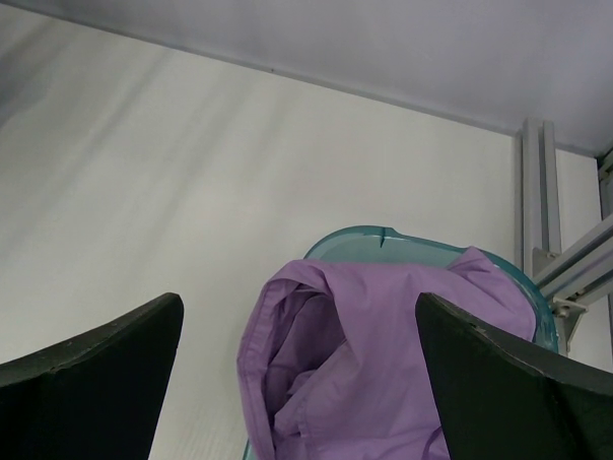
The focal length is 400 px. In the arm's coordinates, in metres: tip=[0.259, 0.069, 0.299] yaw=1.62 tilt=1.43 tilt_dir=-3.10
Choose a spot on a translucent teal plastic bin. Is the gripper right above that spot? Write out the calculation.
Translucent teal plastic bin: at (354, 244)
Spot straight below the gripper: (288, 396)
Offset right in the picture ≈ 0.065 m
Offset up in the picture ≈ 0.160 m
Picture right, in the arm's axes = (cos(yaw), sin(yaw)) = (cos(1.62), sin(1.62)) = (-0.049, 0.999)
Picture up, in the arm's axes = (-sin(yaw), cos(yaw)) = (-0.999, -0.049)
Move = offset right × picture right + offset up × picture up = 0.065 × (-0.049, 0.999) + 0.160 × (-0.999, -0.049) = (-0.163, 0.057) m
New position = tip + move = (0.259, 0.069) + (-0.163, 0.057) = (0.096, 0.126) m
Length of the move = √((-0.163)² + 0.057²) = 0.173 m
Lined up (within 0.02 m)? 0.173 ≥ 0.02, so no
